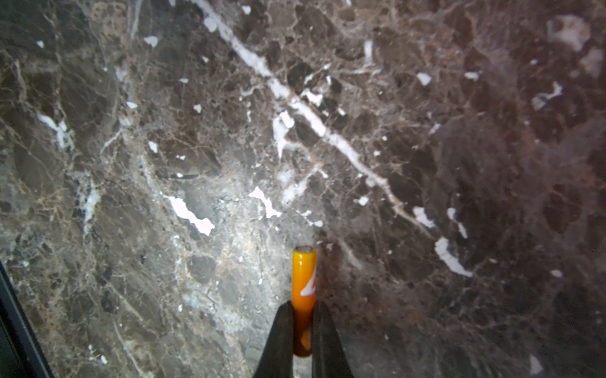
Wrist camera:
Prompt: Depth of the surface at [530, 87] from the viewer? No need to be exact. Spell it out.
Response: nine centimetres

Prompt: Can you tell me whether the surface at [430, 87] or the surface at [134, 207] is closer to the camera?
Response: the surface at [430, 87]

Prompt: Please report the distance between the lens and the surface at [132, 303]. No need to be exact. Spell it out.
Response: thirteen centimetres

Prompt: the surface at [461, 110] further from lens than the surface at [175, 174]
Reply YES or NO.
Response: NO

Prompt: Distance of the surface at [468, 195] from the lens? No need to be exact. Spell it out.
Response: ten centimetres

